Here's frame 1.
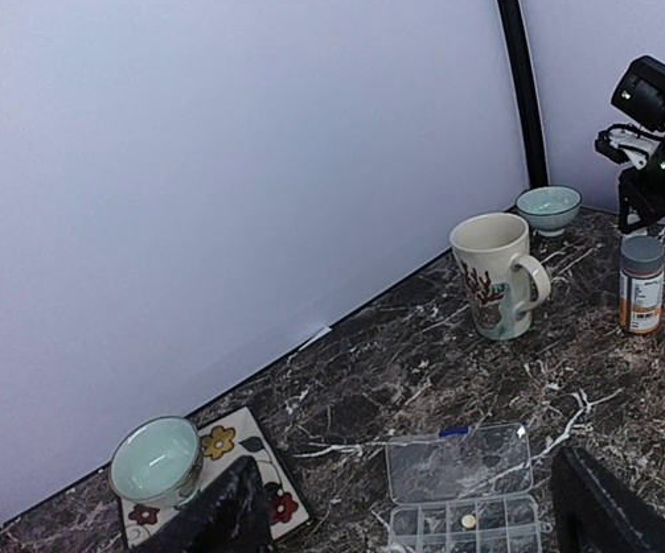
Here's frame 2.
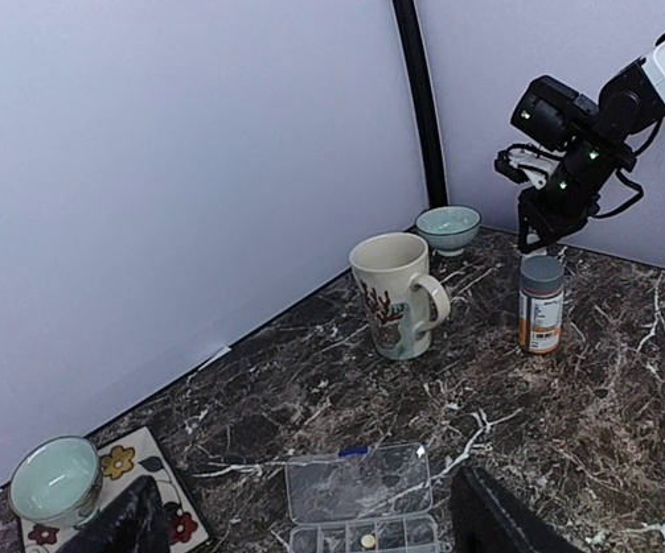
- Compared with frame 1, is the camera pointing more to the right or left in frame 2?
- right
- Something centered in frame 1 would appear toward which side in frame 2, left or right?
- left
